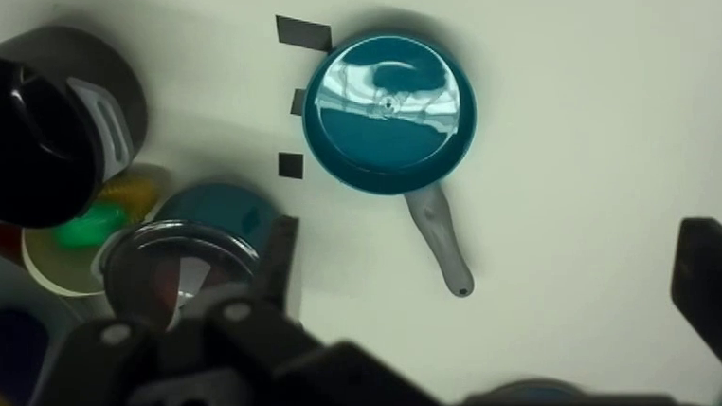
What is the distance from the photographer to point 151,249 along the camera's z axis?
435 millimetres

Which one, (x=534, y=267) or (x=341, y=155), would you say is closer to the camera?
(x=341, y=155)

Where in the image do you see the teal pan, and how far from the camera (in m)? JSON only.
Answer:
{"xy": [389, 128], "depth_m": 0.478}

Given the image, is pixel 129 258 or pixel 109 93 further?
pixel 129 258

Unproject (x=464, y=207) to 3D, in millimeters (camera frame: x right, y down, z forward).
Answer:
(76, 3, 515)

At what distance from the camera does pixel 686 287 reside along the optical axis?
156mm

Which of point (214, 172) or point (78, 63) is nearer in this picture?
point (78, 63)

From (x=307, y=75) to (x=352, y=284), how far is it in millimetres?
175

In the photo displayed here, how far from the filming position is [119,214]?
1.583 feet

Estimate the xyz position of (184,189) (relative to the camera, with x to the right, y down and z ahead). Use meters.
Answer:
(-0.132, -0.011, 0.516)

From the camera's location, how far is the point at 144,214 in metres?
0.494

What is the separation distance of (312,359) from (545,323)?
1.630 ft

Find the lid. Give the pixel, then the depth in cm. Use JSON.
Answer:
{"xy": [177, 264], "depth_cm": 43.7}

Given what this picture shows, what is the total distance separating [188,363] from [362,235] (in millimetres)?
418

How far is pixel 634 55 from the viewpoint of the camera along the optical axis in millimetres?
454

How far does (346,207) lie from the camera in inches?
20.43

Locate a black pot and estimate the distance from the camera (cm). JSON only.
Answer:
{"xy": [34, 128], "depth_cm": 48.2}

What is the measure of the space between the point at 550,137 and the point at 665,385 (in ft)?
0.829

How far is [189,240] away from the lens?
42.9 centimetres

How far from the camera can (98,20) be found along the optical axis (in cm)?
45.5
